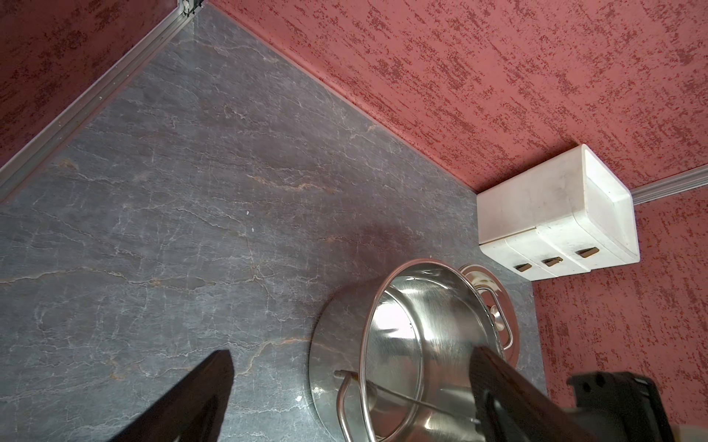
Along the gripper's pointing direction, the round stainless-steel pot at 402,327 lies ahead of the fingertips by 28.9 cm.
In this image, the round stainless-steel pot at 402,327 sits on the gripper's right.
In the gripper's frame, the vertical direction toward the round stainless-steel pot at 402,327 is down.
